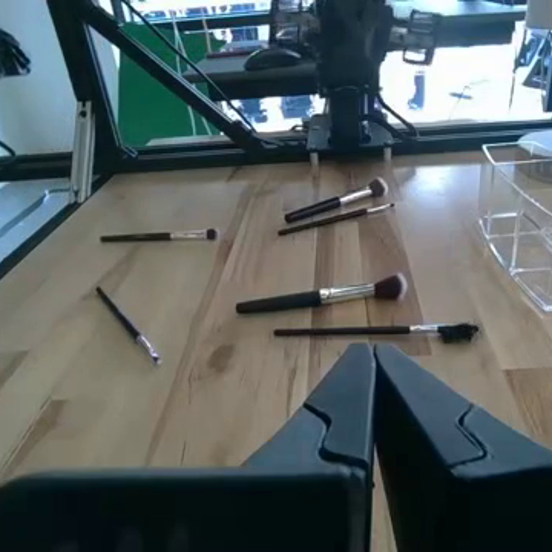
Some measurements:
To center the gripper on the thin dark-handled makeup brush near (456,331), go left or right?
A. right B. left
A.
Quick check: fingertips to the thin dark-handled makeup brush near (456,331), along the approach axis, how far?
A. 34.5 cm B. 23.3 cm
B.
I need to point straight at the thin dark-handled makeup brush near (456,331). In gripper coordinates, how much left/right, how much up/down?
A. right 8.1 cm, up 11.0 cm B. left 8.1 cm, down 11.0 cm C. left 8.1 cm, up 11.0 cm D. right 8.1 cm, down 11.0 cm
D.
